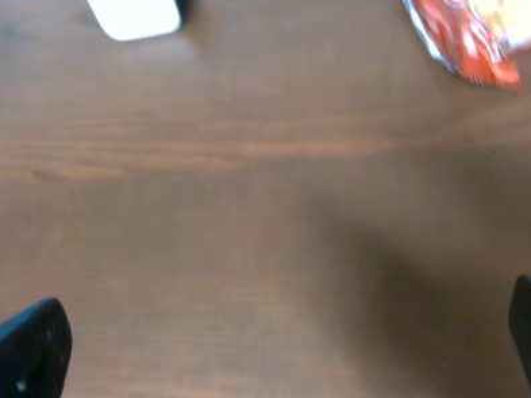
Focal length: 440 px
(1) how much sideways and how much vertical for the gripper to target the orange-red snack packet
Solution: 6.1 in to the right, 1.5 in up
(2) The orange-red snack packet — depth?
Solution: 13.4 in
